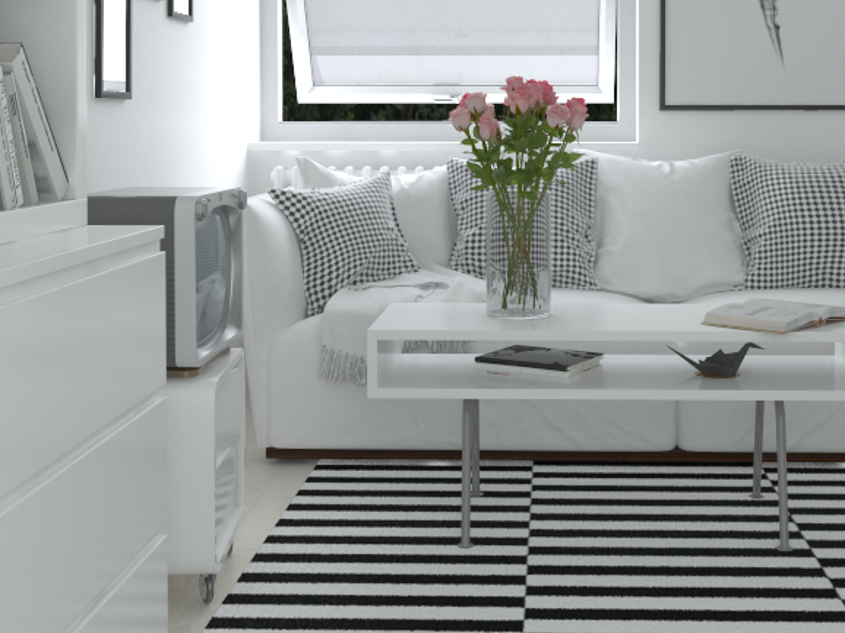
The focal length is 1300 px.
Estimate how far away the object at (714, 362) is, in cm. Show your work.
Opposite edges: (670, 349), (760, 345)
Real size ~ 22.3 cm
Size in pixels = sqrt((760 - 670)**2 + (349 - 345)**2) = 90 px
Distance from the camera = focal length * real size / size in pixels = 1300 * 22.3 / 90 = 322.1 cm
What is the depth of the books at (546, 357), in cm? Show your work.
Opposite edges: (474, 358), (601, 359)
Real size ~ 31.4 cm
Size in pixels = sqrt((601 - 474)**2 + (359 - 358)**2) = 127 px
Distance from the camera = focal length * real size / size in pixels = 1300 * 31.4 / 127 = 321.4 cm
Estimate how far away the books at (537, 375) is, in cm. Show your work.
Opposite edges: (474, 372), (598, 371)
Real size ~ 30.9 cm
Size in pixels = sqrt((598 - 474)**2 + (372 - 371)**2) = 124 px
Distance from the camera = focal length * real size / size in pixels = 1300 * 30.9 / 124 = 324.0 cm
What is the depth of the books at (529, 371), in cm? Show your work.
Opposite edges: (474, 367), (599, 366)
Real size ~ 31.1 cm
Size in pixels = sqrt((599 - 474)**2 + (367 - 366)**2) = 125 px
Distance from the camera = focal length * real size / size in pixels = 1300 * 31.1 / 125 = 323.4 cm
